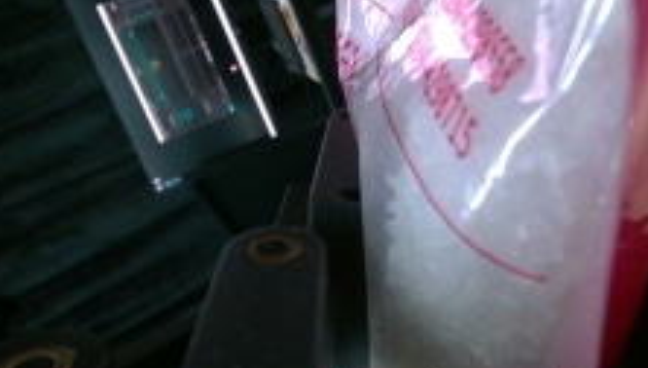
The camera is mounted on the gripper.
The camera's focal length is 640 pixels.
Question: I wonder if the surface at [27, 103] is further away from the camera than the surface at [296, 94]. (yes/no)
Answer: yes

Question: How far off is the surface at [135, 1] from the surface at [299, 343]? Round it.
Answer: 2.4 m

Question: What's the distance to the surface at [135, 1] from the camera position? Round it.
Answer: 2.3 m

Question: As seen in the photo, which lies farther from the camera: the surface at [191, 147] or the surface at [299, 343]?
Answer: the surface at [191, 147]

Question: Camera-to-surface at [179, 220] range? Round it.
Answer: 3.2 m

Question: Determine the distance from the surface at [27, 103] to the surface at [261, 264]. Round it.
Answer: 3.3 m

